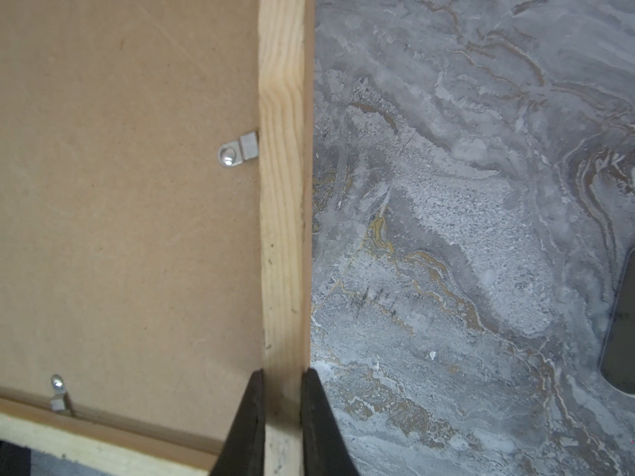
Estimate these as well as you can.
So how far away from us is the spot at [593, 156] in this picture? Roughly 22.2cm.
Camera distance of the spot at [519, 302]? Roughly 23.3cm.
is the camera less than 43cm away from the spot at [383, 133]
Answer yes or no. Yes.
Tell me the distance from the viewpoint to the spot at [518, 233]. Roughly 22.4cm.
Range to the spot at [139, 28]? Roughly 9.2cm.
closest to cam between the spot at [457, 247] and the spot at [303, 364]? The spot at [303, 364].
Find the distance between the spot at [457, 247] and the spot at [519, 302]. Roughly 6.7cm.
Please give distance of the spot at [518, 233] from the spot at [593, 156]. Roughly 7.0cm.
